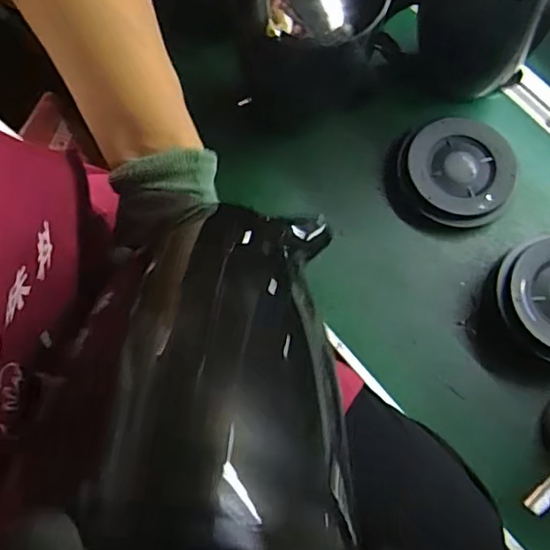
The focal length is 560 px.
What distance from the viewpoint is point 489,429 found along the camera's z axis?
523 mm

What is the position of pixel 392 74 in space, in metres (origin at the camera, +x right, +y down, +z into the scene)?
(0.133, -0.227, 0.621)

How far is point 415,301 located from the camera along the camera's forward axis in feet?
1.833

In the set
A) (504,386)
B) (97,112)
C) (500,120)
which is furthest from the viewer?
(500,120)

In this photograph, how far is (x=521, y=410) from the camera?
1.722 feet

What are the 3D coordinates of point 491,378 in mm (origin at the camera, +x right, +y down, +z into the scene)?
(205, 97, 530)

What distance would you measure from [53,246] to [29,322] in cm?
4.4

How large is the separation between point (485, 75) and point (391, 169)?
142mm

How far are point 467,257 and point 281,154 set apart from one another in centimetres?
22.3

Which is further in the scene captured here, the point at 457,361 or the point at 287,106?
the point at 287,106

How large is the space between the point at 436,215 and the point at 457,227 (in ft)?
0.098

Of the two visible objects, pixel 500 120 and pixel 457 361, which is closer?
pixel 457 361

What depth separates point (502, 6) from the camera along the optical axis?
50.5cm

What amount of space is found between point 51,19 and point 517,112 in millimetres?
501

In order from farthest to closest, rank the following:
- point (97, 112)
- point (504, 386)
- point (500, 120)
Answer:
point (500, 120), point (504, 386), point (97, 112)

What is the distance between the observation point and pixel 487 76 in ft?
1.904

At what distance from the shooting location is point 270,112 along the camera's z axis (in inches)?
24.67

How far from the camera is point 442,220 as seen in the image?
1.821ft

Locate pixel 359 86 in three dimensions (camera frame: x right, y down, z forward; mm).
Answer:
(95, -212, 617)

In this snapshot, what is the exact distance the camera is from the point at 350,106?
0.621 meters

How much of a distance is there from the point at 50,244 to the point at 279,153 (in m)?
0.344

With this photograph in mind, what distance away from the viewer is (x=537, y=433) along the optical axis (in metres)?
0.524

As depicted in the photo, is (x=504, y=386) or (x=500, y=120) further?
(x=500, y=120)
